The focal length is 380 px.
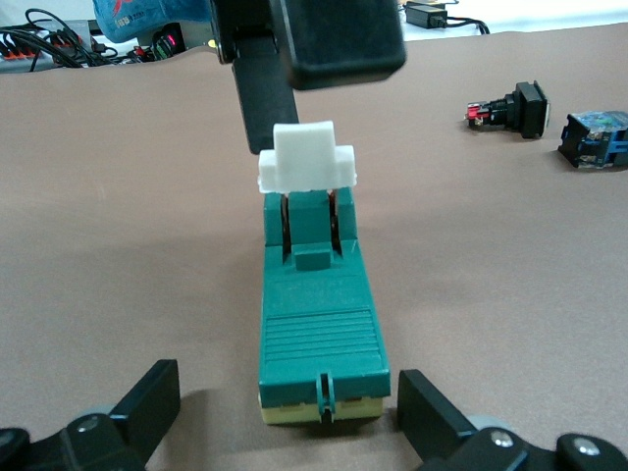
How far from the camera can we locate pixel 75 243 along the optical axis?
9.20 inches

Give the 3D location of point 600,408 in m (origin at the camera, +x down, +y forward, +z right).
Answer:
(0.061, 0.137, 0.103)

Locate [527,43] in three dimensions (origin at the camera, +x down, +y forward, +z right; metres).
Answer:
(-0.309, 0.593, 0.331)

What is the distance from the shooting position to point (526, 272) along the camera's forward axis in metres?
0.194

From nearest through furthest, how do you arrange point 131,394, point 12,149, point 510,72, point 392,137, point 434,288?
1. point 131,394
2. point 434,288
3. point 392,137
4. point 12,149
5. point 510,72

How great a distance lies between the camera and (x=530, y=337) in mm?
163

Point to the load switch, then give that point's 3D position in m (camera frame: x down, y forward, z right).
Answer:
[319, 304], at (0.025, 0.144, 0.001)

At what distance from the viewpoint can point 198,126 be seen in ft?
1.261

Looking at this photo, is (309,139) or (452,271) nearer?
(309,139)

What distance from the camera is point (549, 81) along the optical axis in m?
0.437

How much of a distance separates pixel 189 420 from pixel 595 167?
306 millimetres

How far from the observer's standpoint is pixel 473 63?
516mm

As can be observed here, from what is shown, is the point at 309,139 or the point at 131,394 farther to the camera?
the point at 309,139

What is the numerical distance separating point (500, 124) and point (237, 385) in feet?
1.020

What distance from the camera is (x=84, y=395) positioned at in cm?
15.1

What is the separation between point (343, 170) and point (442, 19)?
0.741 meters

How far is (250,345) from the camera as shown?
16.7 cm

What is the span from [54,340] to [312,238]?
12.9 centimetres
